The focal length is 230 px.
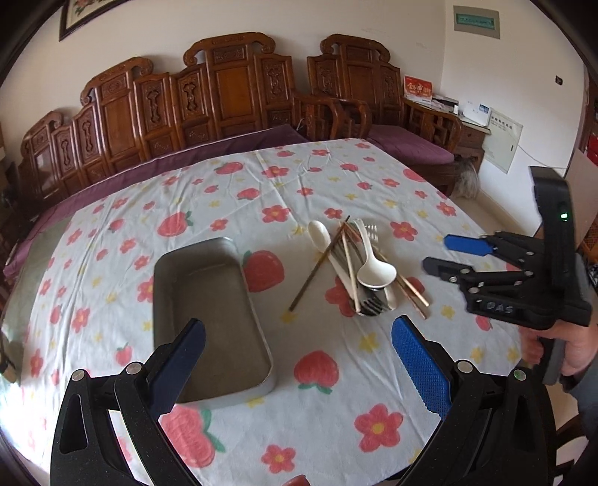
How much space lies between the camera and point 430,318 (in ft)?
0.894

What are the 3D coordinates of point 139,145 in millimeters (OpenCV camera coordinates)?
(-904, -617, 970)

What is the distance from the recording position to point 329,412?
7.89 inches

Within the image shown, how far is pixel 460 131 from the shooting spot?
35.73 inches

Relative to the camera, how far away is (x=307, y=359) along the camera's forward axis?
0.804 ft

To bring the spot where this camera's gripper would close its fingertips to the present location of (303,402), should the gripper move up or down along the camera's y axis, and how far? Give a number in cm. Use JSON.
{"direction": "down", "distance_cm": 12.3}

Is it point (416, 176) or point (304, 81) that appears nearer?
point (416, 176)

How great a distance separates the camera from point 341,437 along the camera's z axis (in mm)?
180

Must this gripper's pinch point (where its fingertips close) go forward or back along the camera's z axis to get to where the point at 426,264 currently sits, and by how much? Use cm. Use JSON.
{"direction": "forward", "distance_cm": 6.3}

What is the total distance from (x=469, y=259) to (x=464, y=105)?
178.9cm

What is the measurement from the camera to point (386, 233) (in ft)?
1.283

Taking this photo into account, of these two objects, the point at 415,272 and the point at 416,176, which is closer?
the point at 415,272

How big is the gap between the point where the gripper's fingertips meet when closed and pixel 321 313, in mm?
164

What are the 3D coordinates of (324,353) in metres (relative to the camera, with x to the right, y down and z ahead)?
(0.030, 0.115, 0.250)

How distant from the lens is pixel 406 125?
51.91 inches

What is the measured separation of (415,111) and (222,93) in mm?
1224

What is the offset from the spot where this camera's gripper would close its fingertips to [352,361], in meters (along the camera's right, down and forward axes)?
(0.063, 0.089, 0.111)

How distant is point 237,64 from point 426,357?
143.4 cm

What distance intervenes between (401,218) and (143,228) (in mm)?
543

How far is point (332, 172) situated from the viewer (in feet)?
1.808

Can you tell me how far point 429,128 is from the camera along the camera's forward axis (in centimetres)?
112.0

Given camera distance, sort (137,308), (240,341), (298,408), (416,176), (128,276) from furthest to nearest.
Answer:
1. (416,176)
2. (128,276)
3. (137,308)
4. (240,341)
5. (298,408)

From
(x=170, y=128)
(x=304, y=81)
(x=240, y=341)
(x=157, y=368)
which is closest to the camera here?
(x=157, y=368)

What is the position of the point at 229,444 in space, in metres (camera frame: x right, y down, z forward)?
(-0.073, 0.200, 0.172)

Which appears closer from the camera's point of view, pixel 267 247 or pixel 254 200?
pixel 267 247

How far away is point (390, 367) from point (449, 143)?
1.384 metres

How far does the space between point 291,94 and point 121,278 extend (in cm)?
126.7
